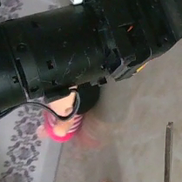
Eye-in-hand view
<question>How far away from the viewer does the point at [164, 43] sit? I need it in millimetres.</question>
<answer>217</answer>
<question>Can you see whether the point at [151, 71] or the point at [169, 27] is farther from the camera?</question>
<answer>point at [151, 71]</answer>
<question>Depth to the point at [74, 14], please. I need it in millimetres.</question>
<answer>237</answer>
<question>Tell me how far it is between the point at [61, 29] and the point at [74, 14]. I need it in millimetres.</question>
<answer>15</answer>
